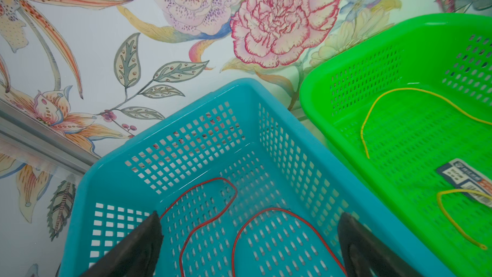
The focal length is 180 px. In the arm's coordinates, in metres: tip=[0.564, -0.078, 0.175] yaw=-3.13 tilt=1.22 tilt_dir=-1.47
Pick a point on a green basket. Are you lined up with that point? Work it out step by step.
Green basket: at (443, 54)
Where the gripper would land, going straight down: (282, 264)
Gap right in the image ≈ 0.267 m
Gap up in the image ≈ 0.216 m
Image right, in the arm's axes = (cos(yaw), sin(yaw)) = (cos(-3.13), sin(-3.13)) = (-1.000, -0.012)
Image up, in the arm's axes = (-sin(yaw), cos(yaw)) = (0.012, -1.000)
Move = gap right · image right + gap up · image up = 0.267 · (-1.000, -0.012) + 0.216 · (0.012, -1.000) = (-0.264, -0.219) m
New position = tip + move = (0.564, -0.078) + (-0.264, -0.219) = (0.300, -0.297) m
Distance to move = √((-0.264)² + (-0.219)²) = 0.343 m
Lined up (within 0.02 m)? 0.343 ≥ 0.02, so no
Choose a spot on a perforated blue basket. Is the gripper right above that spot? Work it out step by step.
Perforated blue basket: at (235, 137)
Where the gripper would land, going straight down: (282, 264)
Gap right in the image ≈ -0.056 m
Gap up in the image ≈ 0.161 m
Image right, in the arm's axes = (cos(yaw), sin(yaw)) = (cos(-3.13), sin(-3.13)) = (-1.000, -0.012)
Image up, in the arm's axes = (-sin(yaw), cos(yaw)) = (0.012, -1.000)
Move = gap right · image right + gap up · image up = -0.056 · (-1.000, -0.012) + 0.161 · (0.012, -1.000) = (0.058, -0.160) m
New position = tip + move = (0.564, -0.078) + (0.058, -0.160) = (0.622, -0.238) m
Distance to move = √(0.058² + (-0.160)²) = 0.170 m
Lined up (within 0.02 m)? 0.170 ≥ 0.02, so no
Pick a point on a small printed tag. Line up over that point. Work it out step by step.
Small printed tag: at (460, 174)
Where the gripper would land, going straight down: (282, 264)
Gap right in the image ≈ 0.219 m
Gap up in the image ≈ 0.073 m
Image right, in the arm's axes = (cos(yaw), sin(yaw)) = (cos(-3.13), sin(-3.13)) = (-1.000, -0.012)
Image up, in the arm's axes = (-sin(yaw), cos(yaw)) = (0.012, -1.000)
Move = gap right · image right + gap up · image up = 0.219 · (-1.000, -0.012) + 0.073 · (0.012, -1.000) = (-0.218, -0.076) m
New position = tip + move = (0.564, -0.078) + (-0.218, -0.076) = (0.346, -0.154) m
Distance to move = √((-0.218)² + (-0.076)²) = 0.231 m
Lined up to begin with (within 0.02 m)? 0.231 ≥ 0.02, so no
